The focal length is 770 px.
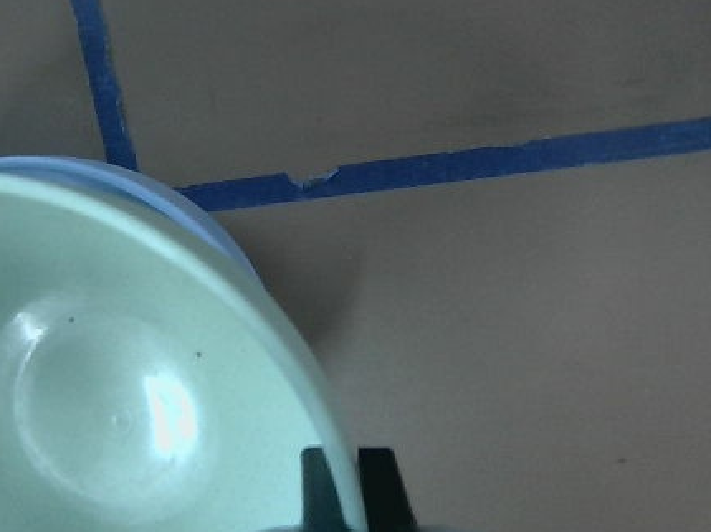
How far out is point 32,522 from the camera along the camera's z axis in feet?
0.692

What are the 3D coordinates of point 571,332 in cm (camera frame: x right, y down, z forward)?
(6.9, 2.1, 25.6)

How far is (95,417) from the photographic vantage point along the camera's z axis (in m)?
0.217

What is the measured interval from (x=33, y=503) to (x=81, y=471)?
1.5 cm

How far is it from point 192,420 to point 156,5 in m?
0.125

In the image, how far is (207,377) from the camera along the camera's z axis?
0.205m

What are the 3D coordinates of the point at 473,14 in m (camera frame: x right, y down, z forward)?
(0.035, -0.074, 0.225)

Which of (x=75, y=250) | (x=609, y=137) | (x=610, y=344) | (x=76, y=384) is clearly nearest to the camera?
(x=75, y=250)

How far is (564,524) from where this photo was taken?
28.0 centimetres

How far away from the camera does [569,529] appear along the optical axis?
11.04 inches

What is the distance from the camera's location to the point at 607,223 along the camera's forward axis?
9.58 inches

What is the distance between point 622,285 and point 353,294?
0.277 ft

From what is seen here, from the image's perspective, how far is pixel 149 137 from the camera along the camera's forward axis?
24.2 cm

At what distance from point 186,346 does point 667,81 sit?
15.7 cm

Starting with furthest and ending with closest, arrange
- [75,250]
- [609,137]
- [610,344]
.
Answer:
[610,344] → [609,137] → [75,250]

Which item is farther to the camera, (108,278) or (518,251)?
(518,251)

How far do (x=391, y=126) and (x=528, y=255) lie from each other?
0.060 metres

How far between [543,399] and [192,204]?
0.435ft

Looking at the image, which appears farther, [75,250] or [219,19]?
[219,19]

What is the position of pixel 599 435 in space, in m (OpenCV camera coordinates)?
(0.081, 0.056, 0.268)

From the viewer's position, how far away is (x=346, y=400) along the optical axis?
26.9 cm

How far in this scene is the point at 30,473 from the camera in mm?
215
